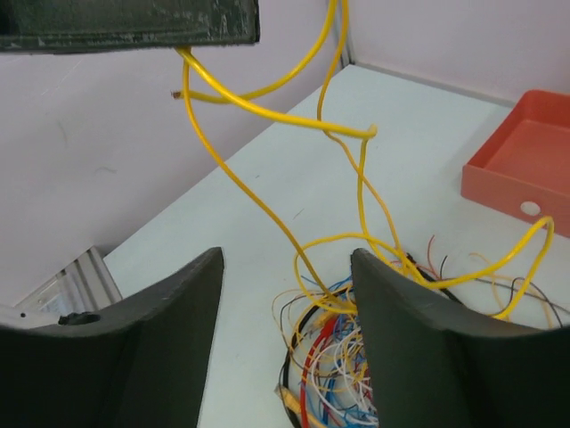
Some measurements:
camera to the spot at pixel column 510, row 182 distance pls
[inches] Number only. 17.1
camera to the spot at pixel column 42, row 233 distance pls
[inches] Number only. 24.6
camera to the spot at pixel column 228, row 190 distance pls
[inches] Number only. 26.9
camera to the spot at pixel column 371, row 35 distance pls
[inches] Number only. 30.0
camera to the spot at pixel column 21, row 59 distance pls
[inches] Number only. 19.6
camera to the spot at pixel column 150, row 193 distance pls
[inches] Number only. 28.5
